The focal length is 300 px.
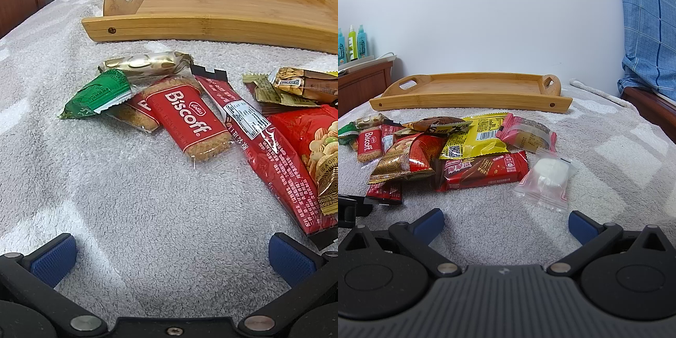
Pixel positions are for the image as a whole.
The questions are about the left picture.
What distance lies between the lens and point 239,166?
17.5 cm

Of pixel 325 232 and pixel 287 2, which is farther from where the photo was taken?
pixel 287 2

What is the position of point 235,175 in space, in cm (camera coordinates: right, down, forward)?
(3.9, 0.4, 17.1)

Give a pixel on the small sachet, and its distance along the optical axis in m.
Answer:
[97,96], 0.165 m

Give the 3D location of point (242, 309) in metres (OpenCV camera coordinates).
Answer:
(0.034, 0.066, 0.124)

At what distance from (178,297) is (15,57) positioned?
0.320 meters

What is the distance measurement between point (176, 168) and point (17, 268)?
0.369 feet

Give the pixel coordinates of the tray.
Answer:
(240, 31)

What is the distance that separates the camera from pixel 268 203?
15.8 cm

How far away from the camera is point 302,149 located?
152mm

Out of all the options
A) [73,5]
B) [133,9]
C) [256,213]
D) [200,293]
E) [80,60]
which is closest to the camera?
[200,293]

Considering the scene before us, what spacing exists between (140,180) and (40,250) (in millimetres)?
77

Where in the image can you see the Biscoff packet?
(188, 118)

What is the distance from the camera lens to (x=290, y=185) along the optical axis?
0.148 meters

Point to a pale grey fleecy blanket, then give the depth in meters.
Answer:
(26,162), 0.184 meters

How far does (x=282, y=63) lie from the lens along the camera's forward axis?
0.809 feet

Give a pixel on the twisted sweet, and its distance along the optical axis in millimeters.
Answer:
(143,63), 206 millimeters

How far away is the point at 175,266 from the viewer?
0.460 ft

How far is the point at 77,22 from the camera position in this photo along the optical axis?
32.2 cm

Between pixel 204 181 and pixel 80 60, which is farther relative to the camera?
pixel 80 60

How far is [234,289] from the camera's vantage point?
13.1 centimetres

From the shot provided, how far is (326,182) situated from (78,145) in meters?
0.153
